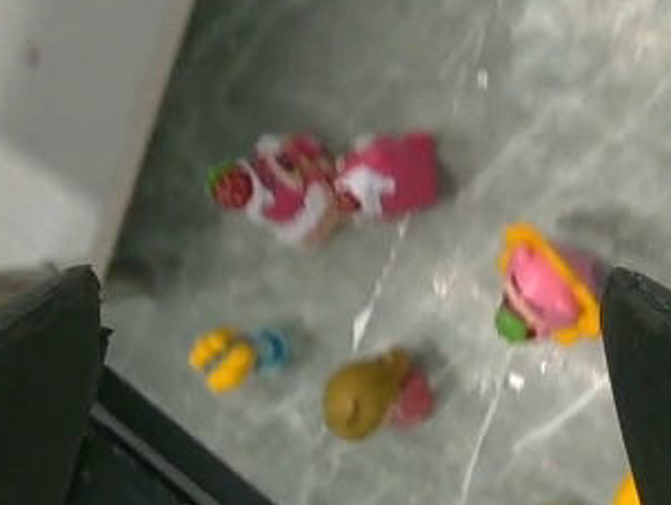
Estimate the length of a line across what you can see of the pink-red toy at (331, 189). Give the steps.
Actual span ≈ 10.8 cm
Endpoints: (209, 189), (438, 189)
Span in the image = 438 − 209 = 229 px
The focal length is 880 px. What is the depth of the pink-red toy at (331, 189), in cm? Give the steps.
Distance from the camera = focal length × actual span ÷ span in the image = 880 × 10.8 ÷ 229 = 41.5 cm
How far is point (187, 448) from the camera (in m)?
0.519
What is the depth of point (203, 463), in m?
0.513
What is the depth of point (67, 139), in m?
0.477
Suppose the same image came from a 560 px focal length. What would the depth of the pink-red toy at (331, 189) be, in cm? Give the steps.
Distance from the camera = focal length × actual span ÷ span in the image = 560 × 10.8 ÷ 229 = 26.4 cm
